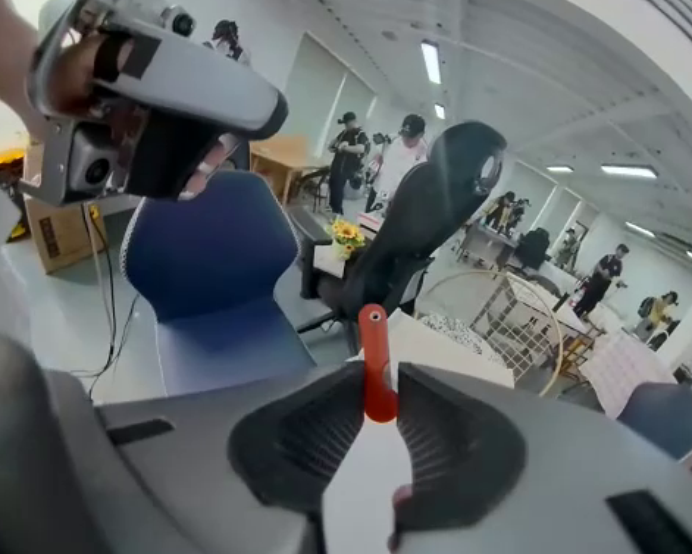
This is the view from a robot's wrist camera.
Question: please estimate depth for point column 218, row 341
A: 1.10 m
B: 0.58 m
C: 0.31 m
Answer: B

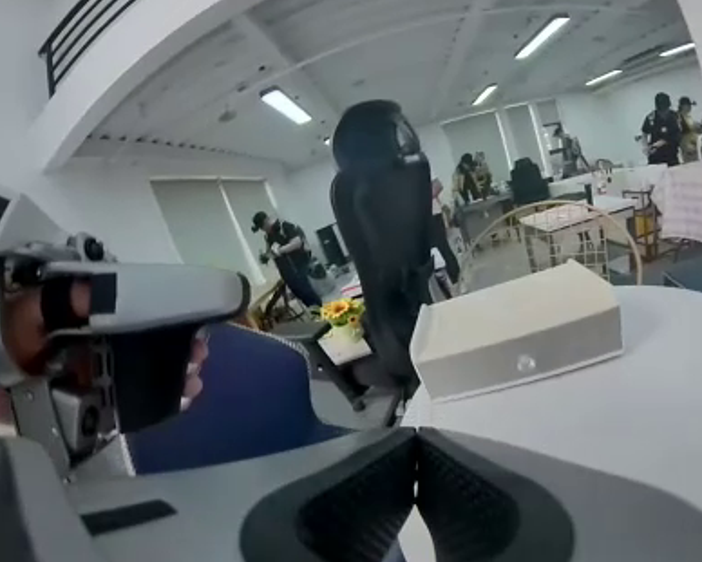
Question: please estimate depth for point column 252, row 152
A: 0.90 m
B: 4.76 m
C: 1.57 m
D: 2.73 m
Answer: B

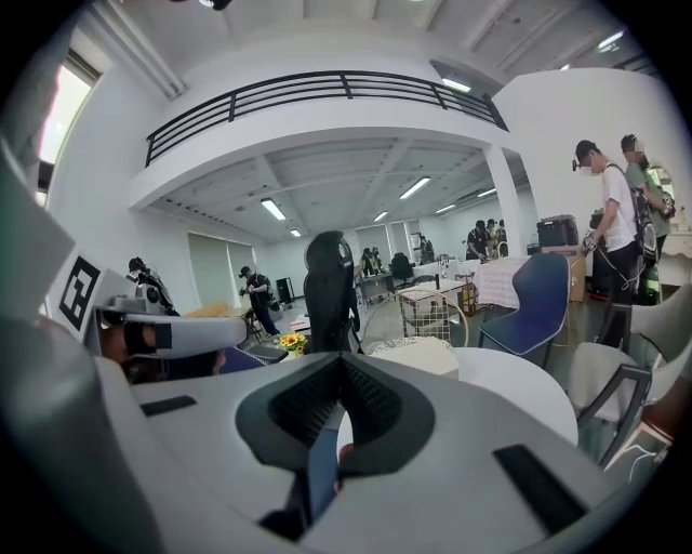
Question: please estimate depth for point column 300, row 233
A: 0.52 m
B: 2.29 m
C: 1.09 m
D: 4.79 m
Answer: D

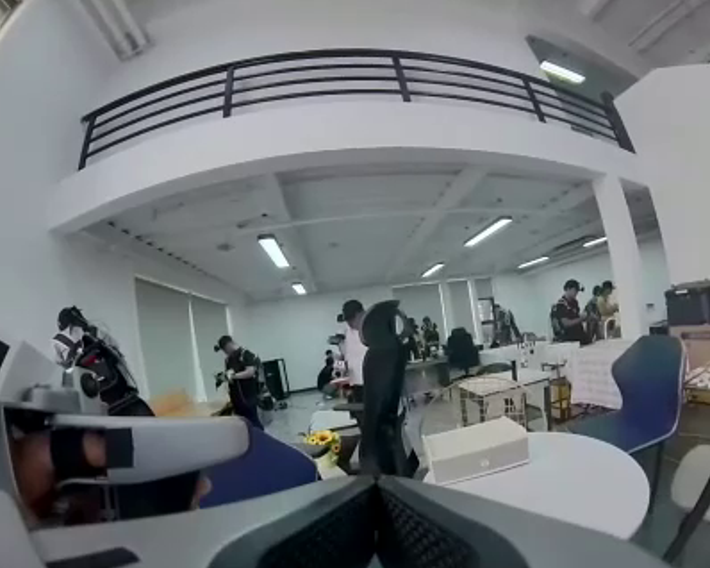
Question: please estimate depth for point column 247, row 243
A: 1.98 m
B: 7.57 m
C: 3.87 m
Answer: C

